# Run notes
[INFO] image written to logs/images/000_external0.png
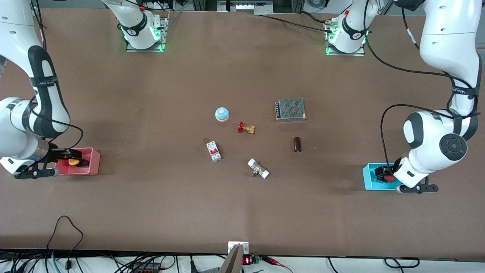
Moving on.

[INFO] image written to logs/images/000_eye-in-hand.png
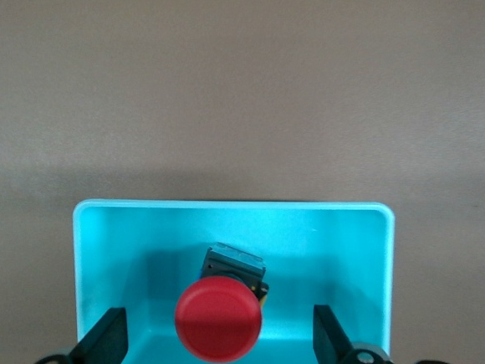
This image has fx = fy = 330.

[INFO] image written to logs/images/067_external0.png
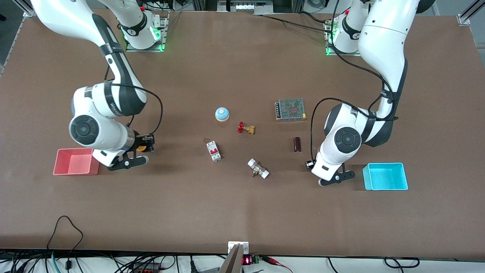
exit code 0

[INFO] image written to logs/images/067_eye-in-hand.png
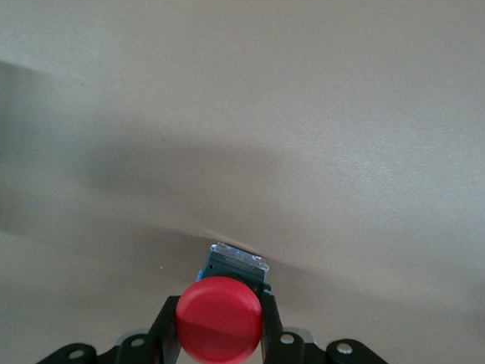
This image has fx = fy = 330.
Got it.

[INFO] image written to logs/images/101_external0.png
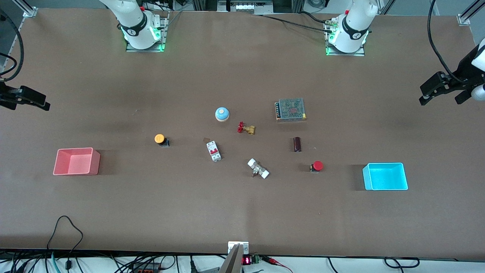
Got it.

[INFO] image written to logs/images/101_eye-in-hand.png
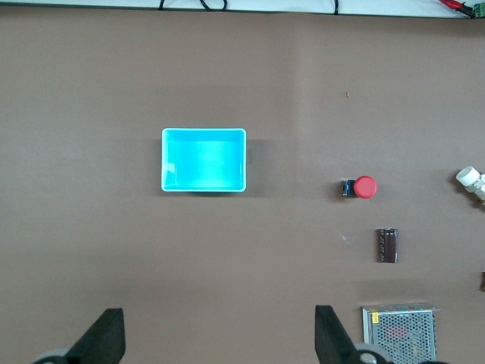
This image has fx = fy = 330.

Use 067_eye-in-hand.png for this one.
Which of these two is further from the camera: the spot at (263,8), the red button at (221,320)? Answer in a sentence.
That would be the spot at (263,8).
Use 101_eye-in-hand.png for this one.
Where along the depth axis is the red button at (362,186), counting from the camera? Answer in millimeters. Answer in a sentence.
The depth is 550 mm.
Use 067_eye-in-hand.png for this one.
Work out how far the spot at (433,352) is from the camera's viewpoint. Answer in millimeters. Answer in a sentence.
It's 222 mm away.
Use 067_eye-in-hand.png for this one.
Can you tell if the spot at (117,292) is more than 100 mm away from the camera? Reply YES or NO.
YES.
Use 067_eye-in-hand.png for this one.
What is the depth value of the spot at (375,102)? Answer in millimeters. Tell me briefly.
Somewhere near 205 mm.
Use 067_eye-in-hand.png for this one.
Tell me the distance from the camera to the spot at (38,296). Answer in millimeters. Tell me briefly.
Estimated at 230 mm.
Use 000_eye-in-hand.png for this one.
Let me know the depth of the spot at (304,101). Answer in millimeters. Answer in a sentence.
The camera is 212 mm from the spot at (304,101).
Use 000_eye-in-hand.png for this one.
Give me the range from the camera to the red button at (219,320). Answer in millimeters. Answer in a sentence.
It's roughly 153 mm from the lens.
